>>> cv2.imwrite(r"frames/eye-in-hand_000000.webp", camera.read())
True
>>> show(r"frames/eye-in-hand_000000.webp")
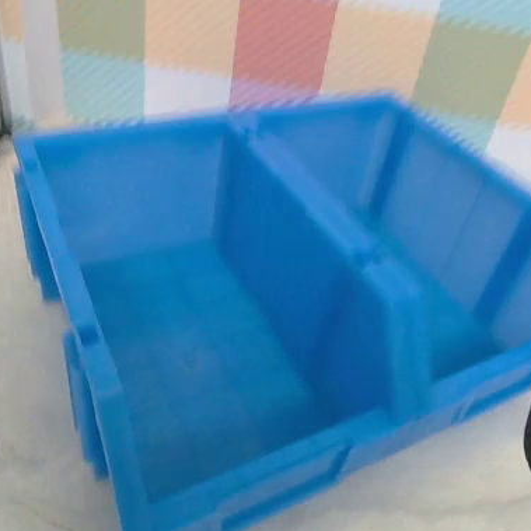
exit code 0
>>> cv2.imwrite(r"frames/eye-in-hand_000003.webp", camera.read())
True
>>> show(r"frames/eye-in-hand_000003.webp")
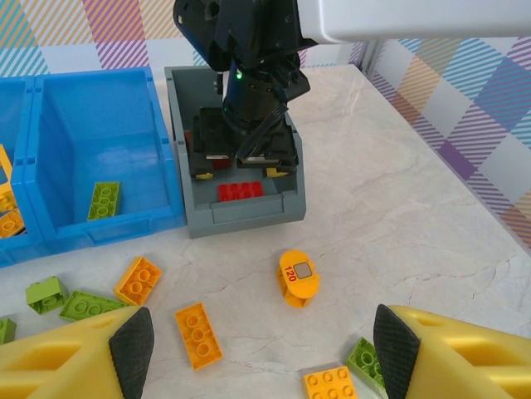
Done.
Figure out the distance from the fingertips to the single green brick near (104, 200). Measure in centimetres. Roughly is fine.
About 40 cm straight-line.
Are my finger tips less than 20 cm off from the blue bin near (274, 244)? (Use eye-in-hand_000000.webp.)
No.
